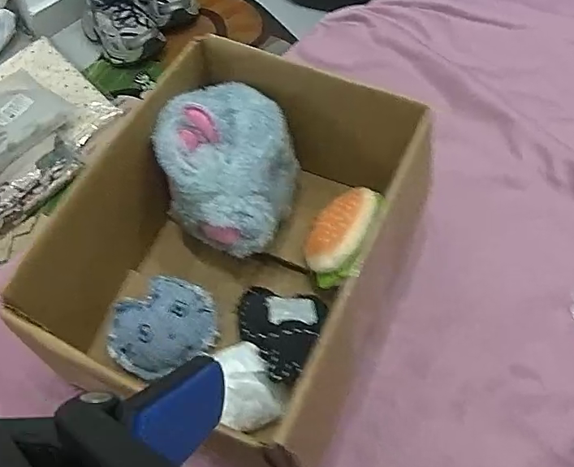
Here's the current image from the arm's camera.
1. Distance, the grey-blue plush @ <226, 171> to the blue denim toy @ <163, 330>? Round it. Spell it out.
nine centimetres
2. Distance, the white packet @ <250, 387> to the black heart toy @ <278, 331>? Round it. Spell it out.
three centimetres
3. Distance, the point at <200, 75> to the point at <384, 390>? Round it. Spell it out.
twenty-one centimetres
